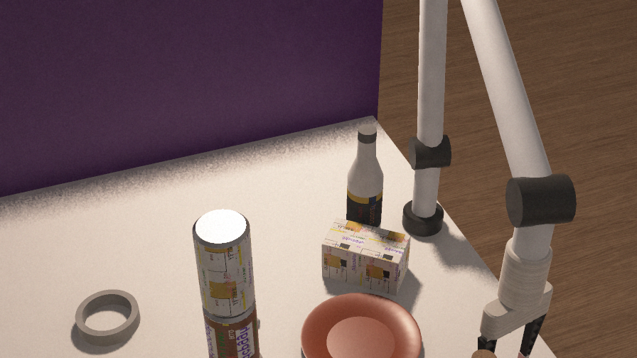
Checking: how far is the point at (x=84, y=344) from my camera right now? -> 126 cm
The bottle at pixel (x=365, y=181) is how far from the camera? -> 133 cm
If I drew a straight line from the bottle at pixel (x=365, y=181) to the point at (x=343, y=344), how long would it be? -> 26 cm
